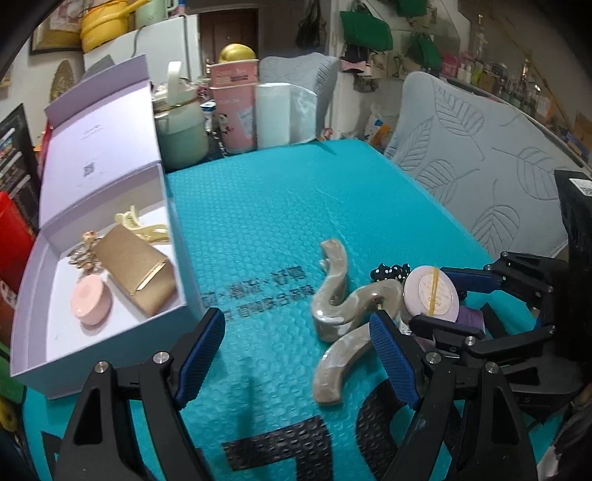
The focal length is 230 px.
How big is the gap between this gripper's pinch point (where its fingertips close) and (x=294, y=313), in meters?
0.05

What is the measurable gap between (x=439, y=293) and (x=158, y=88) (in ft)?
1.52

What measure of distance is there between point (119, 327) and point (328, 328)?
181mm

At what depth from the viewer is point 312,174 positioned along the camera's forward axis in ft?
1.00

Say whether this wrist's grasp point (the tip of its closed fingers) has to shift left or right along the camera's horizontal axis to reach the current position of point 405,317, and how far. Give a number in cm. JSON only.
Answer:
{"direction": "right", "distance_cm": 7.8}

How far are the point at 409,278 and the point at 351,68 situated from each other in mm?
1863

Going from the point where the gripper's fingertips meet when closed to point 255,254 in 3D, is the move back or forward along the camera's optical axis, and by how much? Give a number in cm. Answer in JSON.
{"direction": "forward", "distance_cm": 8.3}

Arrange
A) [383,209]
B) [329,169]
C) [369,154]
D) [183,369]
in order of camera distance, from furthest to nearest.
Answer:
1. [369,154]
2. [329,169]
3. [383,209]
4. [183,369]

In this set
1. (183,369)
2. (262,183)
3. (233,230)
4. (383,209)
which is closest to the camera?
(183,369)

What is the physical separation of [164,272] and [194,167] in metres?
0.22

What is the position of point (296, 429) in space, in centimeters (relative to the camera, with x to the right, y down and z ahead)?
(0.1, 11.6, 11.4)

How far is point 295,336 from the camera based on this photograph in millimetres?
161

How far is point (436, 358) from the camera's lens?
0.07m

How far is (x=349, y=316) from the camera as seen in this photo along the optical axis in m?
0.14

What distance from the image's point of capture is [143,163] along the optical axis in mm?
228

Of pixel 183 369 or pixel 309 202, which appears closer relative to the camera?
pixel 183 369

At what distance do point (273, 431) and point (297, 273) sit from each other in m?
0.13

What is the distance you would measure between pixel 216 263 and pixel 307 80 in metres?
0.55

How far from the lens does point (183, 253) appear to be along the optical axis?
18.5cm

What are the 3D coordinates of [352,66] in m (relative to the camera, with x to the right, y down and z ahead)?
(0.442, -1.419, 1.285)

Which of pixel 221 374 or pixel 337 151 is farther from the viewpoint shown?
pixel 337 151

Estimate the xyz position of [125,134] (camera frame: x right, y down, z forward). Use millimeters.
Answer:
(-241, -165, 226)

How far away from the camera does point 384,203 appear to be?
26.7 cm

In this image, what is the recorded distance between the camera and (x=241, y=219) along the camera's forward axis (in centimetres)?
24.7

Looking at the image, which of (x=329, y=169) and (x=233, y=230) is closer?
(x=233, y=230)

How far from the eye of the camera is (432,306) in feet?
0.46

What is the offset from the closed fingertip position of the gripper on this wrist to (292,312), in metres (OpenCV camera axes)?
(-0.002, 0.014, 0.044)
